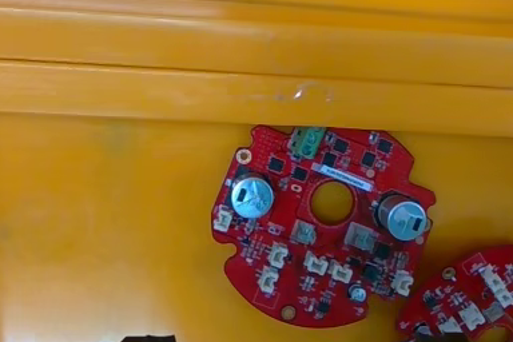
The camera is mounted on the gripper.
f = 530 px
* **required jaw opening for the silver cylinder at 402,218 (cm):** 2.0
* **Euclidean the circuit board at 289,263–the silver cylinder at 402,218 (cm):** 5.2
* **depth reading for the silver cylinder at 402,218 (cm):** 21.0
